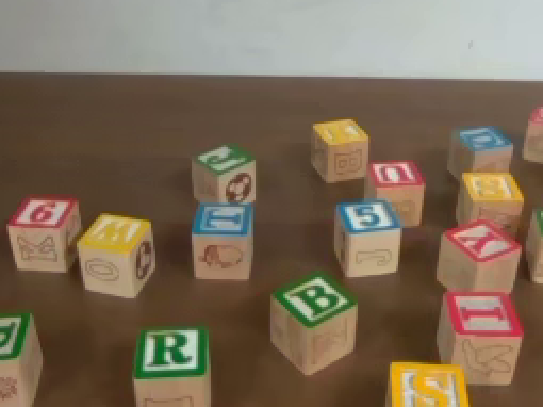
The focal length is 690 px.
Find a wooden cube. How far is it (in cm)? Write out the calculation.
Location: (482, 327)
Edges: (480, 292), (480, 384)
Apparent span = 384 - 292 = 92 px
Actual span ≈ 4.1 cm
Distance = focal length · actual span / apparent span = 690 · 4.1 / 92 = 30.7 cm
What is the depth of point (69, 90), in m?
0.599
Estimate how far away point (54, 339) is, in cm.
33.9
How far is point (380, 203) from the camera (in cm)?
39.2
